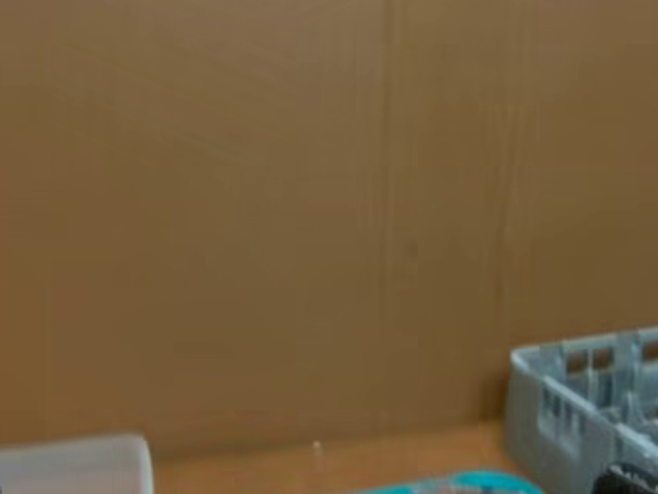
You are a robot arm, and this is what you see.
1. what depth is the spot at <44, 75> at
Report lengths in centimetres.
54.1 centimetres.
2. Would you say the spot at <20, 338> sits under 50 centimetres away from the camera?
No.
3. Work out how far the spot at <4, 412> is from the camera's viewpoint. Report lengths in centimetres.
60.7 centimetres.
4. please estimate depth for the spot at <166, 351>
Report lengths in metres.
0.625 metres.
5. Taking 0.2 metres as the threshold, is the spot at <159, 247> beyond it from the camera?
Yes.
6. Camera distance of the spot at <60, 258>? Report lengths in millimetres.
583 millimetres.
